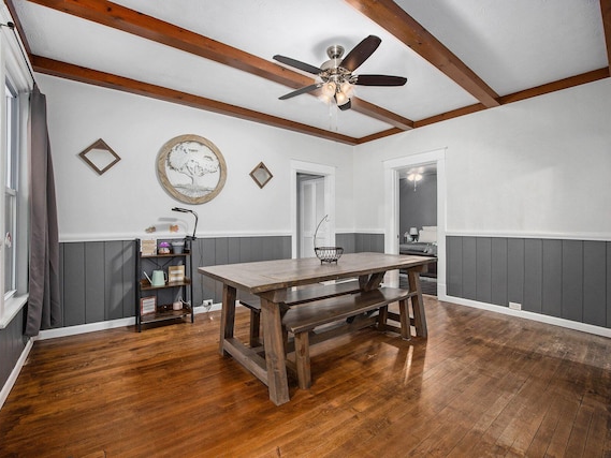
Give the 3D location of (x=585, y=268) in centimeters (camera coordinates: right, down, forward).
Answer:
(280, 40, 309)

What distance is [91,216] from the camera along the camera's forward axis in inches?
120

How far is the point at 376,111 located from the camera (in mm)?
3891

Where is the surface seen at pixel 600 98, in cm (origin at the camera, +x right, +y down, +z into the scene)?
(286, -127, 299)

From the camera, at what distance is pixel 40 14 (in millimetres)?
2137

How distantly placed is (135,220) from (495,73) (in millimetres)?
4027

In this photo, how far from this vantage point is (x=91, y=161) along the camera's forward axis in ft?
9.92

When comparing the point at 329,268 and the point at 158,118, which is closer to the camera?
the point at 329,268

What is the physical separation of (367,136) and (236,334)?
3.82 m

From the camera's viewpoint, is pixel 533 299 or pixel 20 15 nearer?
pixel 20 15

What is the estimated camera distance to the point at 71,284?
2.93 m

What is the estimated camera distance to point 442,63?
2645 millimetres

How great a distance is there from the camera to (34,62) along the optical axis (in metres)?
2.62

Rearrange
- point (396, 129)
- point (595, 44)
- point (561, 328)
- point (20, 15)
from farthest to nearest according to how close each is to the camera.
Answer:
point (396, 129) > point (561, 328) > point (595, 44) > point (20, 15)

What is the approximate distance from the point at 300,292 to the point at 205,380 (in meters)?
1.01

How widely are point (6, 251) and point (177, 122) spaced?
203 centimetres

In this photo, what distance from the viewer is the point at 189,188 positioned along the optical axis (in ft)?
11.8

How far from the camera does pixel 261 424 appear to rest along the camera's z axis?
1.64 m

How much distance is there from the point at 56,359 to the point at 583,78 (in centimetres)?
540

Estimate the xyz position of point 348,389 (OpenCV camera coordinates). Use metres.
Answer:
(0.28, 1.04, 1.97)

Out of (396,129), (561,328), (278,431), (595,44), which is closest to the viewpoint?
(278,431)

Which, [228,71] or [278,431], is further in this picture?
[228,71]

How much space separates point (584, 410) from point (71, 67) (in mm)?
4649
